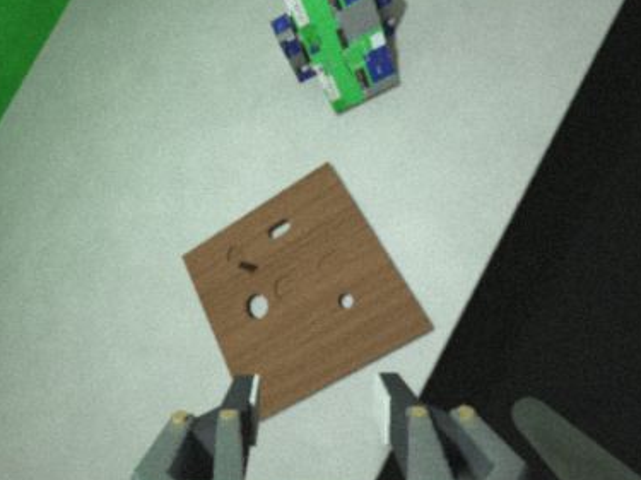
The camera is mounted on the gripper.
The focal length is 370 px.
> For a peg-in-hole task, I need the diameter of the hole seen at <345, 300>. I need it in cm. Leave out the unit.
1.5
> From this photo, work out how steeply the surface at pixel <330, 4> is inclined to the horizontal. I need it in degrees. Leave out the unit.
57
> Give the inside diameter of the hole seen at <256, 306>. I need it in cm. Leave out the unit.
2.6
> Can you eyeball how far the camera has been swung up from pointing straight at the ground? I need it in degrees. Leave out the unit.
17
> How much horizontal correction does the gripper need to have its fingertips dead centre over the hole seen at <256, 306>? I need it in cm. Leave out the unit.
13.1
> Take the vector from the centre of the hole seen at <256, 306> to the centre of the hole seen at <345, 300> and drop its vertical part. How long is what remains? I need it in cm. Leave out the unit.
9.8
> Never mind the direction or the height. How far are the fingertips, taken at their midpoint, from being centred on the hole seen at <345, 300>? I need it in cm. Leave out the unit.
5.0
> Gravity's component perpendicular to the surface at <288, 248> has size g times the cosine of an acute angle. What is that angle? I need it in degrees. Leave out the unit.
0
